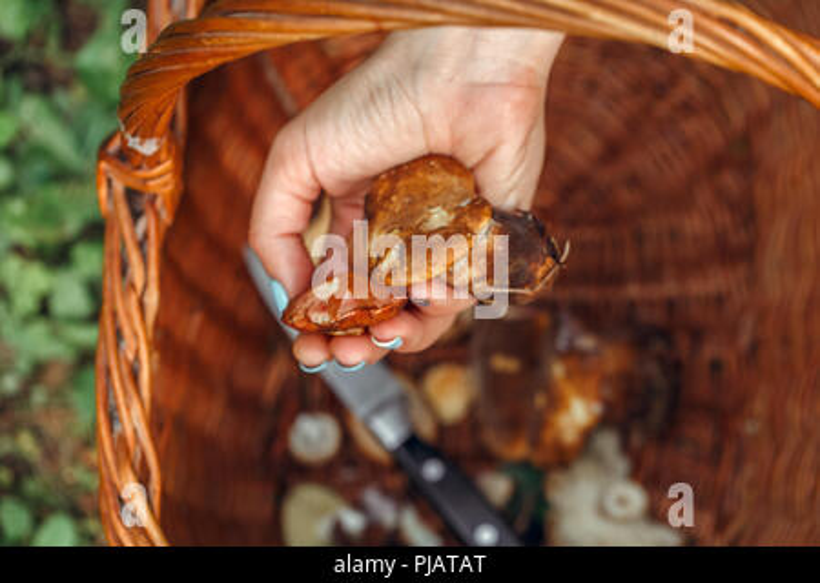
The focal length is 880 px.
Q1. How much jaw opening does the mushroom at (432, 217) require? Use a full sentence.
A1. The physical width of the mushroom at (432, 217) comes out to 0.053 metres.

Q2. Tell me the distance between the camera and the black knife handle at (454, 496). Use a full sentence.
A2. In this image, the depth of the black knife handle at (454, 496) is roughly 0.421 metres.

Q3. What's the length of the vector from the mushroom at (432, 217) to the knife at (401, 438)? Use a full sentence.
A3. The real-world distance between the mushroom at (432, 217) and the knife at (401, 438) is approximately 0.151 metres.

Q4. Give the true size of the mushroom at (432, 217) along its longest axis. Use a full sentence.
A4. In the real world, the longest dimension of the mushroom at (432, 217) is about 0.095 metres.

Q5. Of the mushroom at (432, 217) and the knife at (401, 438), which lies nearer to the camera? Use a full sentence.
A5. The nearer to the camera, of the mushroom at (432, 217) and the knife at (401, 438), is the mushroom.

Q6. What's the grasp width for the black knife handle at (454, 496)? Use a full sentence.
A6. The width of the black knife handle at (454, 496) is 0.022 metres.

